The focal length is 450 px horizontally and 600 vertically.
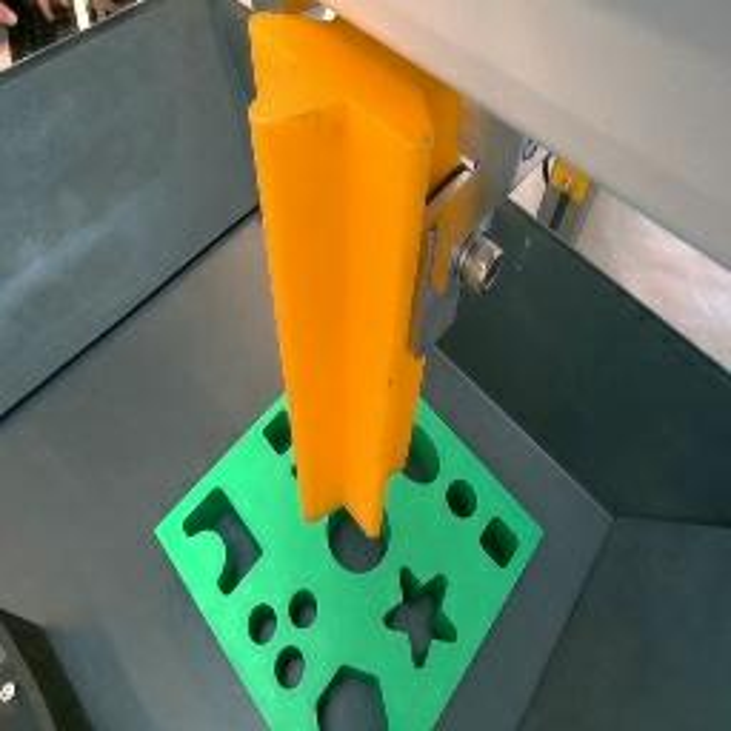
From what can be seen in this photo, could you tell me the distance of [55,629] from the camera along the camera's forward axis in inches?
14.67

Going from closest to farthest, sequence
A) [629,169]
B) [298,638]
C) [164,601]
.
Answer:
1. [629,169]
2. [298,638]
3. [164,601]

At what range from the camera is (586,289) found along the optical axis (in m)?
0.366

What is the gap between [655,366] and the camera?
0.351m

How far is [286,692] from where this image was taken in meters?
0.317

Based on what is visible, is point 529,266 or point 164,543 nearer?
point 164,543

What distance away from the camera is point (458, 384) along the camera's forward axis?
1.599 ft

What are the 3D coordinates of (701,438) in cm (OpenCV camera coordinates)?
(27.1, 4.3, 34.8)

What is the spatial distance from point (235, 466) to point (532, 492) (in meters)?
0.285

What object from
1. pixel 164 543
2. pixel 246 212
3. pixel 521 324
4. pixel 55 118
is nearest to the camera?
pixel 164 543

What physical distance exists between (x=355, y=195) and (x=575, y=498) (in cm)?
42.1

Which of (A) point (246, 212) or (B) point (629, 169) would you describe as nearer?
(B) point (629, 169)

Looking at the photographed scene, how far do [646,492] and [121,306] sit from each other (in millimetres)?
555

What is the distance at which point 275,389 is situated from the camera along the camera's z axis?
47.7 centimetres

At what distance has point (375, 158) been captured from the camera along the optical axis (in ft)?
0.301

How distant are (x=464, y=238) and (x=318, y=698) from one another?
29.1 cm

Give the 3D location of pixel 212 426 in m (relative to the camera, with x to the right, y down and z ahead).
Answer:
(-0.148, 0.047, 0.456)

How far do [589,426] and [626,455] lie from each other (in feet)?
0.114

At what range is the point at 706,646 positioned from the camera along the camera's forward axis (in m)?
0.313

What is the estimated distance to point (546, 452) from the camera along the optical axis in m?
0.457

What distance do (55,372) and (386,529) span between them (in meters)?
0.373

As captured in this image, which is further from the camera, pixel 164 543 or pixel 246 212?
pixel 246 212

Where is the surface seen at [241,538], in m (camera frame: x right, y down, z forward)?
(-0.106, 0.119, 0.407)
